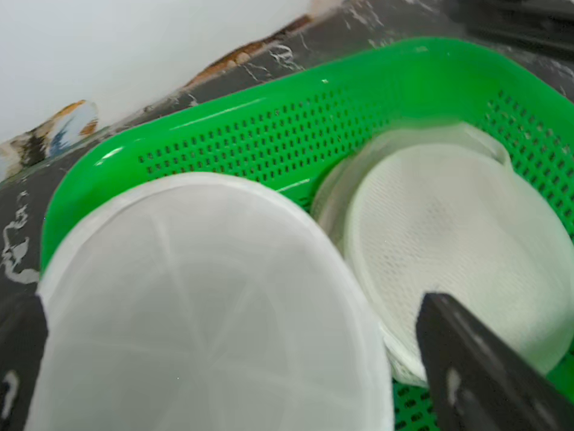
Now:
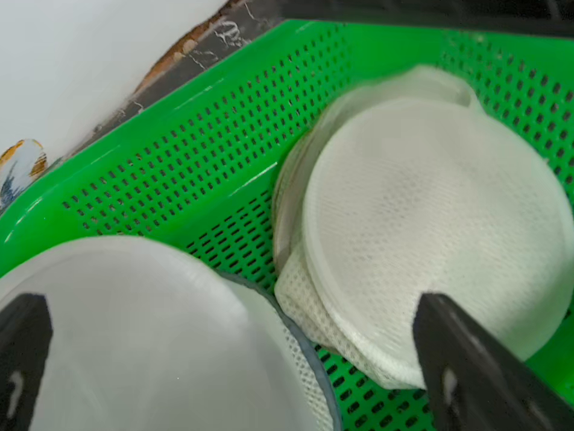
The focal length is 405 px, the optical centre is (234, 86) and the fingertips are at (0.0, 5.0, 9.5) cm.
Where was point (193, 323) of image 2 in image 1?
[290, 255]
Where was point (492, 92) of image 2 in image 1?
[524, 158]
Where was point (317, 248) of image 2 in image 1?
[358, 248]
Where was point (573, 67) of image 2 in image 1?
out of view
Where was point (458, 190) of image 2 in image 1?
[486, 230]
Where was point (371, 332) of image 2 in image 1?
[396, 328]
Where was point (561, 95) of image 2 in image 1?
out of view
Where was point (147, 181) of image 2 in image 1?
[200, 162]
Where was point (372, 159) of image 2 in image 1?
[414, 187]
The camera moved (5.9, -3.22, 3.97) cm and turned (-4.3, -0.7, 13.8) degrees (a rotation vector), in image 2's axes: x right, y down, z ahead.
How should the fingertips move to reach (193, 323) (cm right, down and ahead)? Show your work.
Same point in image 1: (290, 255)
Lens distortion: small
Corrected for the turn = (290, 255) rotated by (4.3, 0.7, -13.8) degrees = (328, 203)
Parallax in x = 328 - 193 = 135 px
Pixels from centre = 328 - 234 = 94 px
Depth = (focal length * move right - pixels from centre * move ahead) / parallax = (405 * 5.9 - 94 * 3.97) / 135 = (2389.5 - 373.18) / 135 = 2016.32 / 135 = 14.9 cm
Right of the camera ~ -1.5 cm
Down from the camera ~ 8.1 cm
From the fingertips = (right, down, depth) - fingertips = (-1.5, 8.1, 14.9) - (0.0, 5.0, 9.5) = (-1.5, 3.1, 5.4) cm
If I closed now, would that point be between the fingertips? no
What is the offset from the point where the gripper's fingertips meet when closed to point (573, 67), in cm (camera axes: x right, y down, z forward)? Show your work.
Same point in image 1: out of view, so can't triangulate
Estimated depth ~ 23.7 cm
Right of the camera = (x - centre x) * depth / focal length = (573 - 234) * 23.7 / 405 = 19.8 cm
Down from the camera = (y - centre y) * depth / focal length = (67 - 86) * 23.7 / 405 = -1.1 cm
From the fingertips = (right, down, depth) - fingertips = (19.8, -1.1, 23.7) - (0.0, 5.0, 9.5) = (19.8, -6.1, 14.2) cm
If I closed now, would that point be between the fingertips? no
